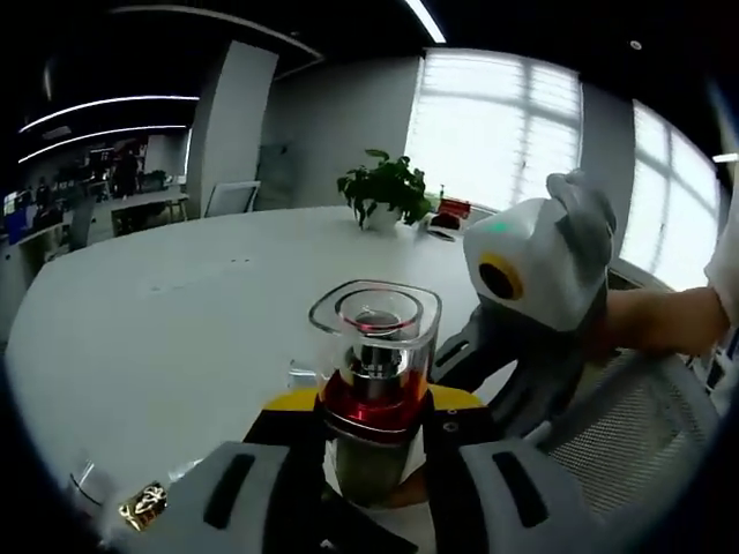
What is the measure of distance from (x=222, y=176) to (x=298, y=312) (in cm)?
264.4

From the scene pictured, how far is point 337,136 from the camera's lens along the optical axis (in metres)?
2.537

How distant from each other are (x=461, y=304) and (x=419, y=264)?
0.219 meters

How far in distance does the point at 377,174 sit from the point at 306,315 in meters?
0.693

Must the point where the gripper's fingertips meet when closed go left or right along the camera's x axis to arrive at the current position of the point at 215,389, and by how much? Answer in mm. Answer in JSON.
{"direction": "left", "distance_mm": 161}

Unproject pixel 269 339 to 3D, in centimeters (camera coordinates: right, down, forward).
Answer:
(-13.5, 8.2, 28.3)

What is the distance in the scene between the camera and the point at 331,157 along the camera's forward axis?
2.631 m

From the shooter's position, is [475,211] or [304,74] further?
[304,74]

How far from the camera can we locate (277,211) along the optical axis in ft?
3.697

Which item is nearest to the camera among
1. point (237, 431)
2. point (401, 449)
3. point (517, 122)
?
point (401, 449)

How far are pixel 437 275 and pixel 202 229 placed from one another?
0.797m

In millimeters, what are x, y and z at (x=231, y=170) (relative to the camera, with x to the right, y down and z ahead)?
(-1619, -1187, 2211)

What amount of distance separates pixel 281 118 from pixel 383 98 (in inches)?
63.39

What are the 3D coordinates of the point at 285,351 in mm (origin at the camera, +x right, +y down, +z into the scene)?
(-108, 92, 271)

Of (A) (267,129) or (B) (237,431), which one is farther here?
(A) (267,129)

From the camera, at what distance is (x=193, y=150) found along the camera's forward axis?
194.0 centimetres

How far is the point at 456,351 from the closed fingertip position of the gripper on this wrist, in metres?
0.062

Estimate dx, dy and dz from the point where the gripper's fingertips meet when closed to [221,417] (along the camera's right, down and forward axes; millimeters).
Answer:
(-140, 80, 38)

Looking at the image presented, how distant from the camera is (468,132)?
1959 millimetres

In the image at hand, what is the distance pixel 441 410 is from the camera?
0.080 m

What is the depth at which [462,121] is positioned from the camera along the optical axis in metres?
1.951

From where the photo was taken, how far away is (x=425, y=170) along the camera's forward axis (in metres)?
2.272

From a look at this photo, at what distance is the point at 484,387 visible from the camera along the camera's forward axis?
0.254 m

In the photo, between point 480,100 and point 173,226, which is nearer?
point 173,226

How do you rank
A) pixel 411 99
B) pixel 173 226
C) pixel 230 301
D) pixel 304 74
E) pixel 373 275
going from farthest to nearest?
pixel 304 74
pixel 411 99
pixel 173 226
pixel 373 275
pixel 230 301

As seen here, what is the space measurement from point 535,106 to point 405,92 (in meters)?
1.376

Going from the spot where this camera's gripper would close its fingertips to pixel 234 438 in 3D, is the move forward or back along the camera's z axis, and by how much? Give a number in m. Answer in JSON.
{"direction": "forward", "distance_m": 0.024}
